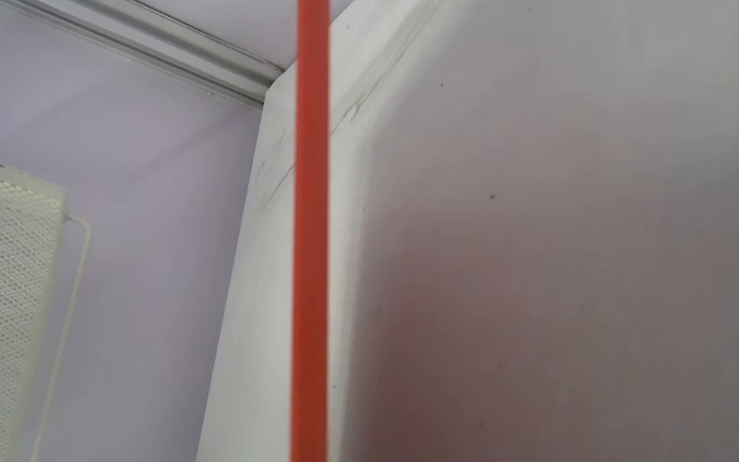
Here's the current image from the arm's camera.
(1) Out of point (77, 0) and point (626, 380), which is closer in?
Solution: point (626, 380)
(2) Out of point (540, 216) and point (146, 49), which is closer in?
Solution: point (540, 216)
(3) Out of point (171, 231) and point (494, 357), which is closer in?
Solution: point (494, 357)
(4) the depth at point (550, 200)?
Solution: 5.5 in
